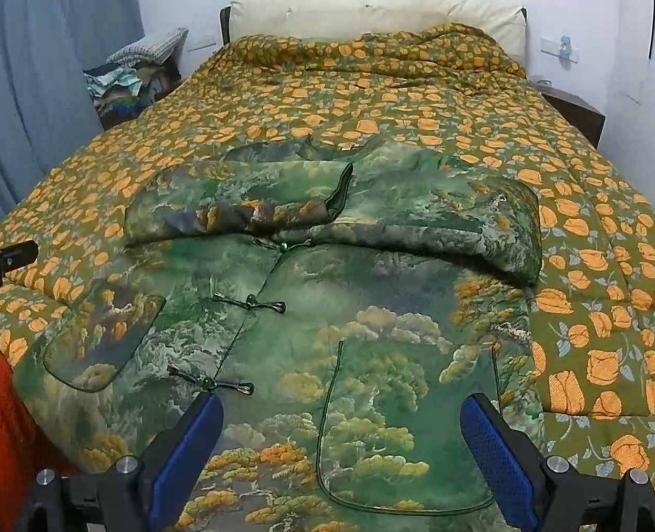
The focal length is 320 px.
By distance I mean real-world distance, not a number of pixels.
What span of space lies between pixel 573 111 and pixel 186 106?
5.847 ft

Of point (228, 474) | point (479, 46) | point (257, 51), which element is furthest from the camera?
point (257, 51)

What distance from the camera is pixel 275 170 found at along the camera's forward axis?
467mm

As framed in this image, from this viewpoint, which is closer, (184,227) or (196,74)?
(184,227)

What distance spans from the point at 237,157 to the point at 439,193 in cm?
34.6

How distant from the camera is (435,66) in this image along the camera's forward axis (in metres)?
1.14

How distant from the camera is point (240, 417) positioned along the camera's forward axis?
0.747 ft

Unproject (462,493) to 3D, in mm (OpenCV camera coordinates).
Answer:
(92, 152, 167)

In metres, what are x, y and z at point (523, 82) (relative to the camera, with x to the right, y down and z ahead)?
(0.841, -0.851, 1.079)

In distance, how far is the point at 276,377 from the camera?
0.26 meters

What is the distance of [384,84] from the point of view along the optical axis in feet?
3.51

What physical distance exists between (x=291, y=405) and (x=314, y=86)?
41.69 inches

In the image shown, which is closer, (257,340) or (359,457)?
(359,457)

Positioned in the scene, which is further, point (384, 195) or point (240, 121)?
point (240, 121)

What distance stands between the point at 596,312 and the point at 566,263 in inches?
3.55

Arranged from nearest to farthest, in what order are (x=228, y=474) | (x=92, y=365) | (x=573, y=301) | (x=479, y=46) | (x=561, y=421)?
(x=228, y=474) < (x=561, y=421) < (x=92, y=365) < (x=573, y=301) < (x=479, y=46)

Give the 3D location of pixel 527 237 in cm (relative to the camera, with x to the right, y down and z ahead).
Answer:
(22.2, -3.8, 31.4)

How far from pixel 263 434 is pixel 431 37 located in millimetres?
1648

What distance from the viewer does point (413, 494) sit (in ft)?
0.57

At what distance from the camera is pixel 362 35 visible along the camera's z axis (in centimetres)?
127.4

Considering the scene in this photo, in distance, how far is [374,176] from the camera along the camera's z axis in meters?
0.46

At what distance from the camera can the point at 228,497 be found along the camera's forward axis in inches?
6.69

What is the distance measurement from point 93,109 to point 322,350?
7.349 ft
